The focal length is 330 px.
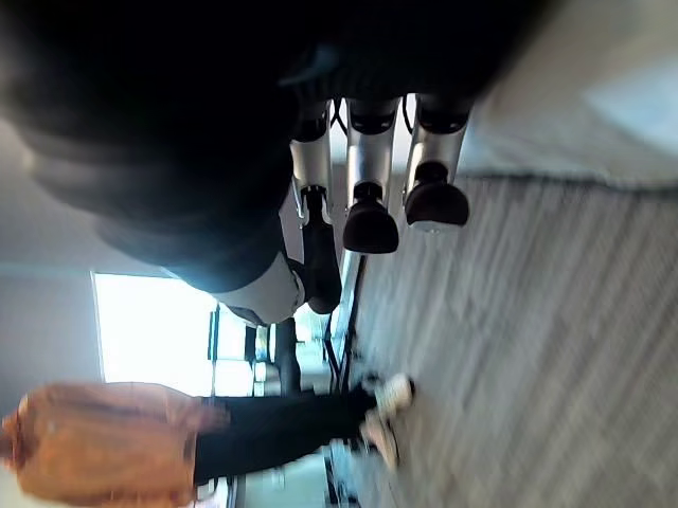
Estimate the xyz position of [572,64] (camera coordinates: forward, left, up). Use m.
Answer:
(0.085, -0.064, 0.053)

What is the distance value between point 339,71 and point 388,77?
13mm

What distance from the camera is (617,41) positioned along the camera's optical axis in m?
0.073

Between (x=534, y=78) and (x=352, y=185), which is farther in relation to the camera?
(x=352, y=185)

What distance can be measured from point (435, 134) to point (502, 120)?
0.085 ft

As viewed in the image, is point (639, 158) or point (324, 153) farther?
point (324, 153)

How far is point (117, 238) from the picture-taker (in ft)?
0.237

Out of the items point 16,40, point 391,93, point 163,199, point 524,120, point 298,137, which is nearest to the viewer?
point 16,40

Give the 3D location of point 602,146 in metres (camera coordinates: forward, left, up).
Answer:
(0.097, -0.081, 0.036)

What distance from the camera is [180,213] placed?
65mm

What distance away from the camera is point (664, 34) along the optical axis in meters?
0.065

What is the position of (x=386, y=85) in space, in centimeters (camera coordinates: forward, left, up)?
(8.0, -1.5, 4.4)

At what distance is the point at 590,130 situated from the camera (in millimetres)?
95

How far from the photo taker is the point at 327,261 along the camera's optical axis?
15.1cm

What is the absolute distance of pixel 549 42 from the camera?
0.087 meters

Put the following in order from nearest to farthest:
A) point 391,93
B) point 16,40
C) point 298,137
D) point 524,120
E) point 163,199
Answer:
point 16,40, point 163,199, point 391,93, point 524,120, point 298,137

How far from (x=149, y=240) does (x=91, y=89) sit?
3.2 cm

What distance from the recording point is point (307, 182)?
0.480 ft

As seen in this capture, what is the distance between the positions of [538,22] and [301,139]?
79 millimetres

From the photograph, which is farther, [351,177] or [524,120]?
[351,177]

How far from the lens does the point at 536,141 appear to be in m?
0.114
